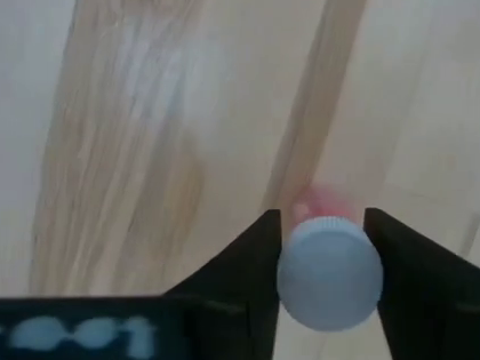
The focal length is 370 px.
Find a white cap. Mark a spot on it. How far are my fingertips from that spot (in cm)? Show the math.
Where the fingertips would meet: pixel (328, 228), depth ≈ 11.0 cm
White cap: pixel (330, 268), depth ≈ 8.5 cm
Forward = object depth − fingertip depth = 8.5 − 11.0 = -2.5 cm
Right of the fingertips ≈ -0.2 cm
Down from the fingertips ≈ 0.5 cm
Straight-line distance = √(forward² + right² + down²) = √((-2.5)² + (-0.2)² + 0.5²) = 2.6 cm
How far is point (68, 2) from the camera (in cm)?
13.4
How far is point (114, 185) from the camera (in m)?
0.141
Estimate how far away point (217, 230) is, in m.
0.144
